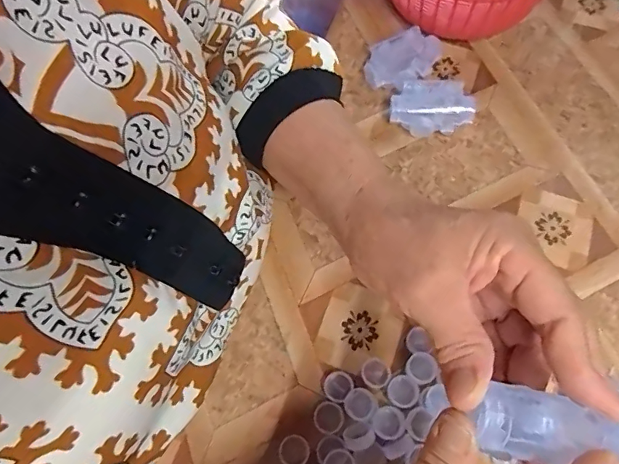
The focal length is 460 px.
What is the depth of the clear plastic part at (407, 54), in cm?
42.3
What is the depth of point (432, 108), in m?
0.381
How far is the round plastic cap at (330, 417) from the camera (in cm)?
30.9
